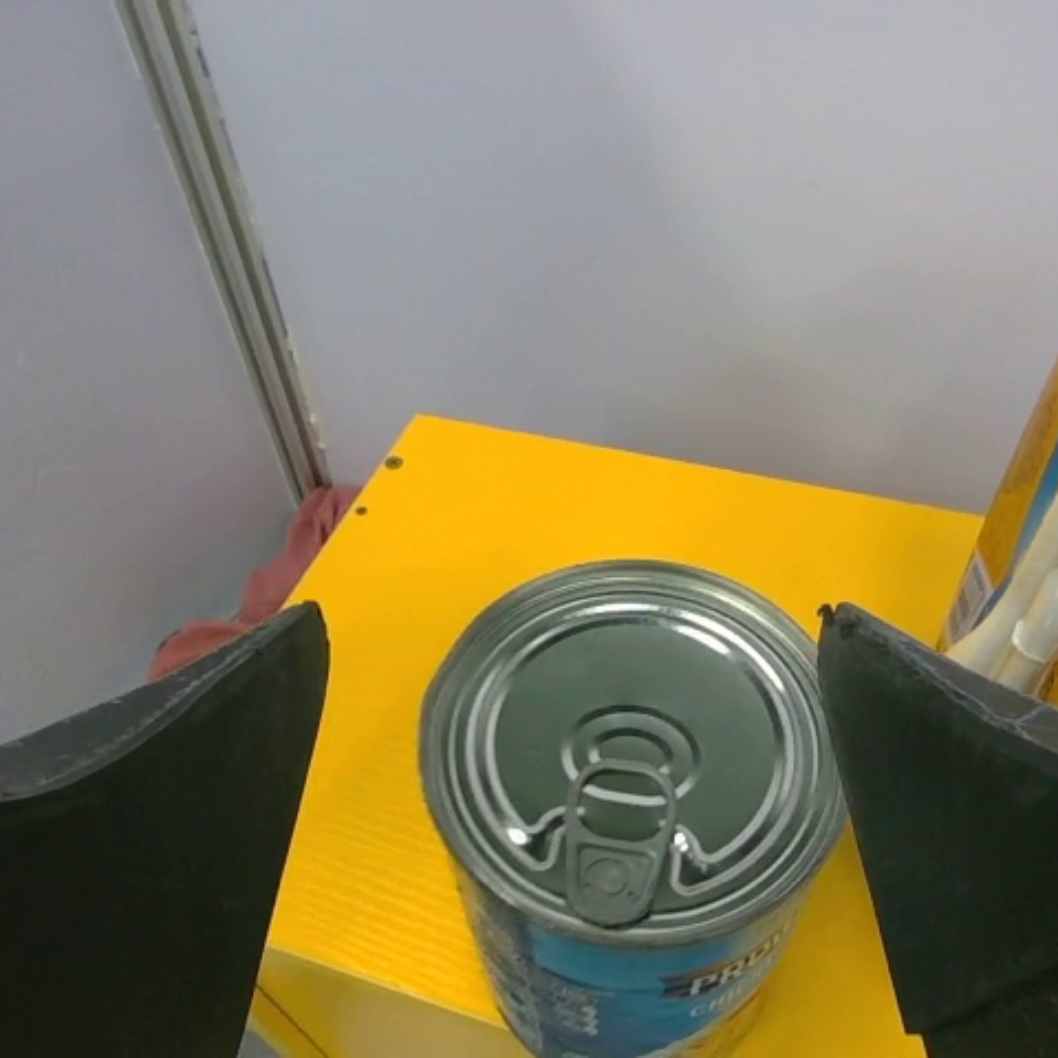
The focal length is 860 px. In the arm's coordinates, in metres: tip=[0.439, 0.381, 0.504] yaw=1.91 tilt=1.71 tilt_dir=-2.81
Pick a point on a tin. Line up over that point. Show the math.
Tin: pixel (631, 781)
Where the gripper would land: (573, 736)
Offset right in the picture ≈ 0.012 m
Offset up in the picture ≈ -0.009 m
Picture right, in the arm's axes = (cos(yaw), sin(yaw)) = (cos(1.91), sin(1.91)) = (-0.333, 0.943)
Picture up, in the arm's axes = (-sin(yaw), cos(yaw)) = (-0.943, -0.333)
Move = offset right · picture right + offset up · picture up = 0.012 · (-0.333, 0.943) + (-0.009) · (-0.943, -0.333) = (0.004, 0.014) m
Target = tip + move = (0.439, 0.381) + (0.004, 0.014) = (0.443, 0.395) m
Length of the move = √(0.004² + 0.014²) = 0.015 m
Lined up before moving (within 0.02 m)? 0.015 < 0.02, so yes
